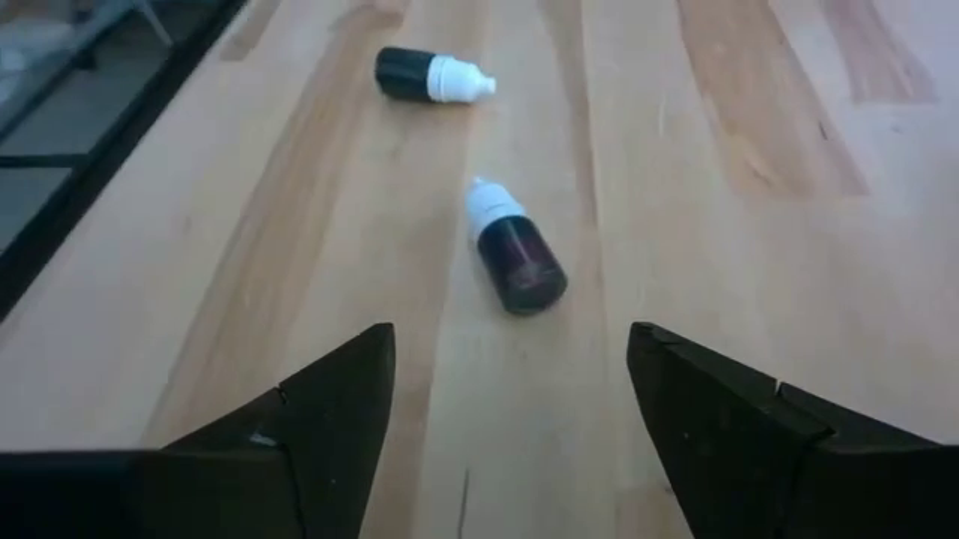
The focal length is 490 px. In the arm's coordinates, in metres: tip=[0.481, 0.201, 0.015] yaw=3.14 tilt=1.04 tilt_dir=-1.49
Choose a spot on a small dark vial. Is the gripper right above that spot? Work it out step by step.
Small dark vial: at (511, 250)
Spot straight below the gripper: (528, 387)
Offset right in the picture ≈ -0.001 m
Offset up in the picture ≈ 0.032 m
Picture right, in the arm's axes = (cos(yaw), sin(yaw)) = (cos(3.14), sin(3.14)) = (-1.000, 0.002)
Picture up, in the arm's axes = (-sin(yaw), cos(yaw)) = (-0.002, -1.000)
Move = offset right × picture right + offset up × picture up = -0.001 × (-1.000, 0.002) + 0.032 × (-0.002, -1.000) = (0.001, -0.032) m
New position = tip + move = (0.481, 0.201) + (0.001, -0.032) = (0.482, 0.169) m
Distance to move = √(0.001² + (-0.032)²) = 0.032 m
Lined up (within 0.02 m)? 0.032 ≥ 0.02, so no
